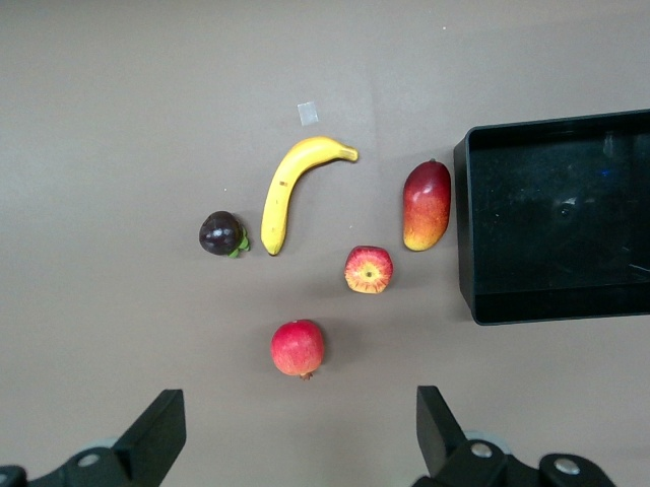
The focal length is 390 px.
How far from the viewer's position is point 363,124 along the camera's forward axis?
55.0 cm

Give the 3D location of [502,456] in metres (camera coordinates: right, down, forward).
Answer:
(0.045, 0.054, 0.102)

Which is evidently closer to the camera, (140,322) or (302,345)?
(302,345)

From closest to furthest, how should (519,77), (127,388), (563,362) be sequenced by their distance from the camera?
(519,77) → (563,362) → (127,388)

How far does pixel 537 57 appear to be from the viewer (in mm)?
520

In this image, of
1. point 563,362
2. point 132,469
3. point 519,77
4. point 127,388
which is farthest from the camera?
point 127,388

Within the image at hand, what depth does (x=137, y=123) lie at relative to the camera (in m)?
0.572

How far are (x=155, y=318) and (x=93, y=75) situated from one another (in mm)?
371

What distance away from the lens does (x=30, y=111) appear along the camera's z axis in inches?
22.82

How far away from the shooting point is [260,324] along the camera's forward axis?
0.608 meters

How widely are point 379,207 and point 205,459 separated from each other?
504mm

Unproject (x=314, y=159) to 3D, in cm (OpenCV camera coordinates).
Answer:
(-1.9, -11.9, 53.3)

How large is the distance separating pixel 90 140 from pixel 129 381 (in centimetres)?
38.5

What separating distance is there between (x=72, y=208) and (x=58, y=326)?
0.196 m

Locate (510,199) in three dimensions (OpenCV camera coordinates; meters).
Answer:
(0.256, -0.068, 0.551)

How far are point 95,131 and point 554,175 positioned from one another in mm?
662

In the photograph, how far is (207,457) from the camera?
2.137 feet

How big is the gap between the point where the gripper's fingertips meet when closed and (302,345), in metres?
0.385

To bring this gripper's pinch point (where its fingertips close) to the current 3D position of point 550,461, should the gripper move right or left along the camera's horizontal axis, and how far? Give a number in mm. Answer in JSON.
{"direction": "right", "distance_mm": 67}

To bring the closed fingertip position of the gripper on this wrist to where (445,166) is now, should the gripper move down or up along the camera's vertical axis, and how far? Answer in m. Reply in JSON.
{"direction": "up", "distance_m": 0.170}

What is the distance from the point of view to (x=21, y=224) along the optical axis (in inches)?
23.99

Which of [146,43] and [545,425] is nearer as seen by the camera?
[146,43]

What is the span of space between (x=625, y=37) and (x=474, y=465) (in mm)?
631

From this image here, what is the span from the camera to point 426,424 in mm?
136

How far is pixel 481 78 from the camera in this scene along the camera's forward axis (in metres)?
0.529

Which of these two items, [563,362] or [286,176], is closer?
[286,176]

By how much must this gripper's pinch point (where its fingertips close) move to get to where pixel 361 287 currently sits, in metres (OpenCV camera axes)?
(0.054, -0.010, 0.359)
